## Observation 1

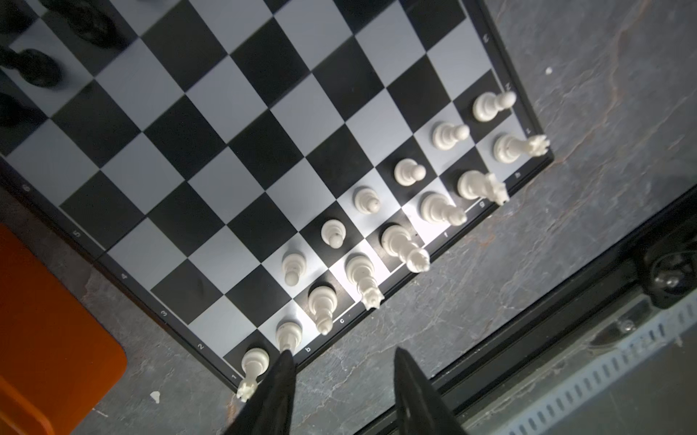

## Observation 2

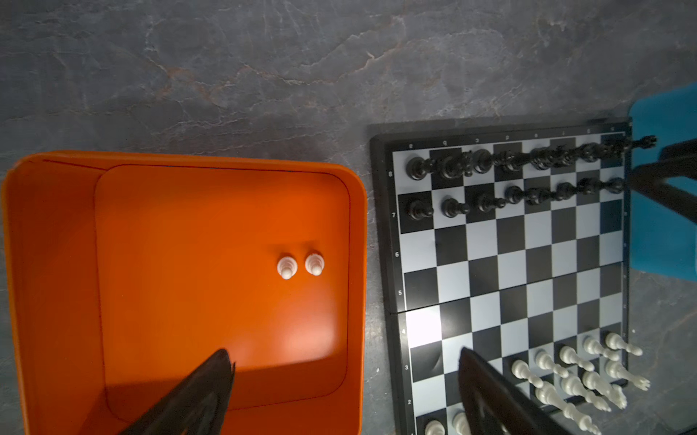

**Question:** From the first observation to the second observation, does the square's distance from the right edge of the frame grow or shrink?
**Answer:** Shrink.

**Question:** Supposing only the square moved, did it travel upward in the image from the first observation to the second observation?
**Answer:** No.

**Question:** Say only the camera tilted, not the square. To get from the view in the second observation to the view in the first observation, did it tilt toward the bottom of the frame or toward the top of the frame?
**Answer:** Toward the bottom of the frame.

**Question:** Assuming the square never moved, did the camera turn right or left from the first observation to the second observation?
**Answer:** Left.

